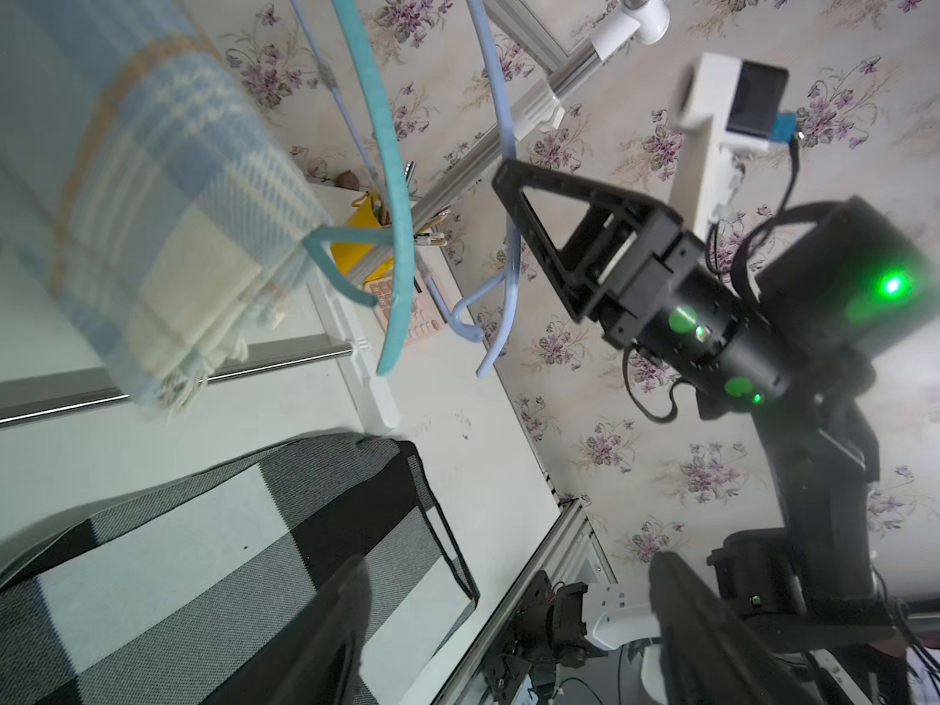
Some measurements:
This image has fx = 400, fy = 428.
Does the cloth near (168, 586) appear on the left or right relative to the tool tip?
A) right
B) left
B)
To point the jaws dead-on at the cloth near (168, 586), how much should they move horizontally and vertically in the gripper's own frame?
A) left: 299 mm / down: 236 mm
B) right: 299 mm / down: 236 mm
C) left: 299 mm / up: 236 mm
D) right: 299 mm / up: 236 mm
A)
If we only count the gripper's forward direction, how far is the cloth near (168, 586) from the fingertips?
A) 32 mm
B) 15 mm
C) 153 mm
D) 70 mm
C)
